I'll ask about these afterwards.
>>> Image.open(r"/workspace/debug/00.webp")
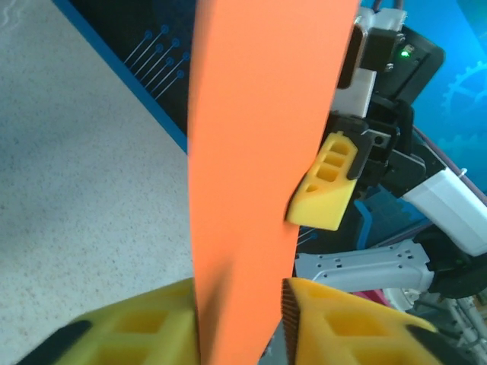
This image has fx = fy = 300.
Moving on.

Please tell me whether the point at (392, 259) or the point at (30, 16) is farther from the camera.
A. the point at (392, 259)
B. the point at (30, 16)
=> B
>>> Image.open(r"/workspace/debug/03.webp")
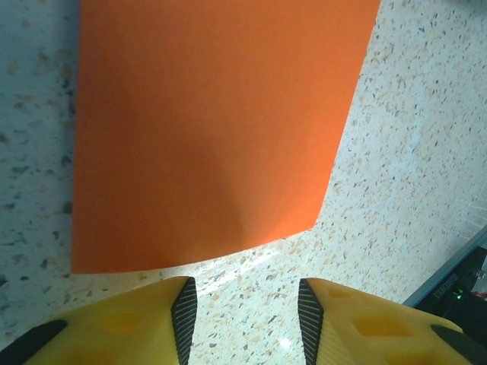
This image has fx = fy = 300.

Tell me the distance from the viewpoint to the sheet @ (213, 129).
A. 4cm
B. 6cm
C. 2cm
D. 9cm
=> D
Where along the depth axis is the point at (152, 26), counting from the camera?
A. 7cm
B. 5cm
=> A
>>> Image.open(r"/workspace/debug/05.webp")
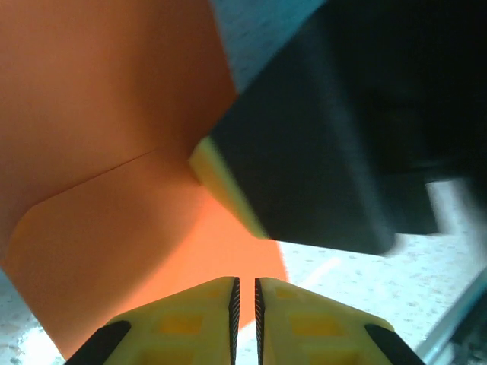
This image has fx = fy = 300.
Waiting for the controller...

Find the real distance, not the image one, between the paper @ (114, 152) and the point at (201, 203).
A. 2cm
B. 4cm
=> B
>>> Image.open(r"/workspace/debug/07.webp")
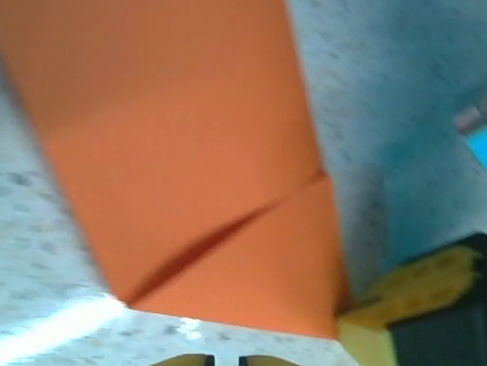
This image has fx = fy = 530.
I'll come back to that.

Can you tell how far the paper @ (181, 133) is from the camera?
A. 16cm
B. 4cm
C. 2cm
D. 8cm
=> A
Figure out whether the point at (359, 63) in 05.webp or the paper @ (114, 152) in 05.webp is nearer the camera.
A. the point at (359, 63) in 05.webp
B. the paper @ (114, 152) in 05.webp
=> A
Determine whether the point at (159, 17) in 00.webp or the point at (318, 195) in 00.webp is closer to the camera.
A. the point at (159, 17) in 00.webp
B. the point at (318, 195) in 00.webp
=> B
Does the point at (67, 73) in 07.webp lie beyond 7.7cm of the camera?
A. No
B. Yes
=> B
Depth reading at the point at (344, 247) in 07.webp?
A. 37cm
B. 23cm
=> B
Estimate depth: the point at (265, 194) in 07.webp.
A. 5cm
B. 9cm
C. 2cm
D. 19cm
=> D
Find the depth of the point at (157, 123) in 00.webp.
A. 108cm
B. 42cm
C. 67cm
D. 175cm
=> C
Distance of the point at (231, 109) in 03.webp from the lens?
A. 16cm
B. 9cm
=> B
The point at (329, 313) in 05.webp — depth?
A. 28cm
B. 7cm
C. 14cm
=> B
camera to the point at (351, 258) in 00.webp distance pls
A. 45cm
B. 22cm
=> A
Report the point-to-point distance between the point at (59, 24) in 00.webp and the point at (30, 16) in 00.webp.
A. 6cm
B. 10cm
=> A
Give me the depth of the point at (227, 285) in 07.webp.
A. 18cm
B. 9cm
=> A
